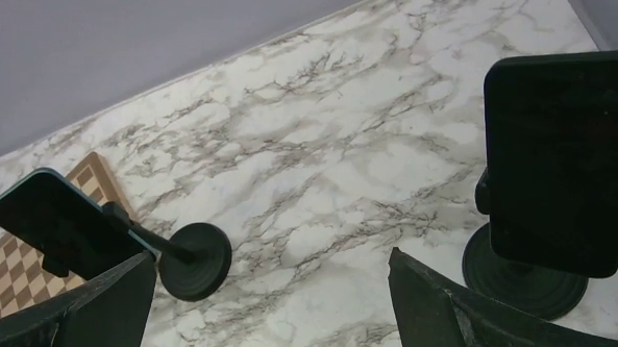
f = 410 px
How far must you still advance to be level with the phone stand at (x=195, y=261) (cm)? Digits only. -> 23
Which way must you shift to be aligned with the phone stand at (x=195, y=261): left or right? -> left
